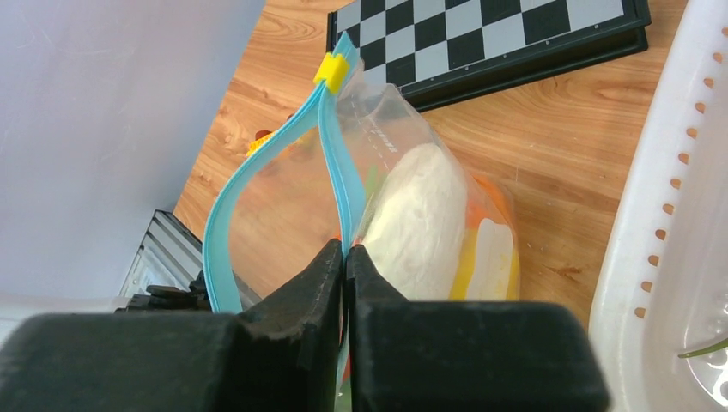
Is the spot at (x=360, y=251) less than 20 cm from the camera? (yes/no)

Yes

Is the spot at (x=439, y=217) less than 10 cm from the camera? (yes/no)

No

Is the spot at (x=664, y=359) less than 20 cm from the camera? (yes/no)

No

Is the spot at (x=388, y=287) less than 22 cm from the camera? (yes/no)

Yes

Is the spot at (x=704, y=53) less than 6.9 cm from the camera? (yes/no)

No

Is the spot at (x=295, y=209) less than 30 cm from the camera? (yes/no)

No

